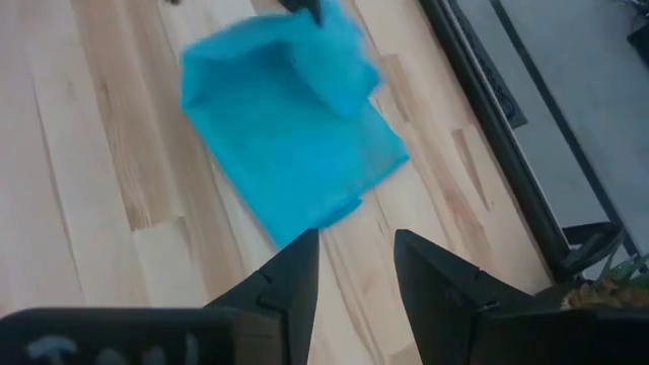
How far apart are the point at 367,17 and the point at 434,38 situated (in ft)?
0.31

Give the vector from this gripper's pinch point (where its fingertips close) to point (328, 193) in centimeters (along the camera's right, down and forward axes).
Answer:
(-0.8, -1.0, 22.0)

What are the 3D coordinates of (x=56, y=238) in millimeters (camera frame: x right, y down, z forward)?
(-217, 44, 262)

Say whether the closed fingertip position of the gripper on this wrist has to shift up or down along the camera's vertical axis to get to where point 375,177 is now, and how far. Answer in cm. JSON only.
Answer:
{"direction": "up", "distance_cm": 2.5}

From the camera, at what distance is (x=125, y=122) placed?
11.88 inches

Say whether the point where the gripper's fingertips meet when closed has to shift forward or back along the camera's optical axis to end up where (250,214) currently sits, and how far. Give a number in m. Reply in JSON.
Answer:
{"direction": "forward", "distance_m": 0.199}

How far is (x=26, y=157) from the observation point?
0.27m

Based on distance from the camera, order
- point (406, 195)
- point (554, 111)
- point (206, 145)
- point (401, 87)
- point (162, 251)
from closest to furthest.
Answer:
point (162, 251), point (206, 145), point (406, 195), point (401, 87), point (554, 111)

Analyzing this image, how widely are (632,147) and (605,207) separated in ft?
1.51

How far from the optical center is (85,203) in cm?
27.5

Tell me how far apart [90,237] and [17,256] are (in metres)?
0.05

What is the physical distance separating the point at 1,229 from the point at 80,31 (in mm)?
193

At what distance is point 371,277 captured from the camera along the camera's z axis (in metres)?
0.32

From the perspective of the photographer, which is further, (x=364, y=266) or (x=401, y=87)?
(x=401, y=87)

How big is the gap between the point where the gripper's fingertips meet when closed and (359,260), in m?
0.22

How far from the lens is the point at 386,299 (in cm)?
31.9

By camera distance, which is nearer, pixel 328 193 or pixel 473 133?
pixel 328 193

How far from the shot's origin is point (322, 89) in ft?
1.13

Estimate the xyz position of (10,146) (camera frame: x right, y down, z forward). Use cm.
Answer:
(-26.3, -3.2, 27.2)

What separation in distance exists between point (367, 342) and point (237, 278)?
133mm

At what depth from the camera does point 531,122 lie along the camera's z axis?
5.458ft

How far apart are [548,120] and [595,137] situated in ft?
1.00

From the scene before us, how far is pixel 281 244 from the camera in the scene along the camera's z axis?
0.30 m

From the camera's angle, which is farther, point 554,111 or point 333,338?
point 554,111

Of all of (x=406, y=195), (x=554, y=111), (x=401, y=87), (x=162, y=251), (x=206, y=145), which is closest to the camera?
(x=162, y=251)

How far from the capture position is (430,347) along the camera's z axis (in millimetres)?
79

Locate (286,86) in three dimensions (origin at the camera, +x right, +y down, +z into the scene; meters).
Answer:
(-0.042, -0.104, 0.350)
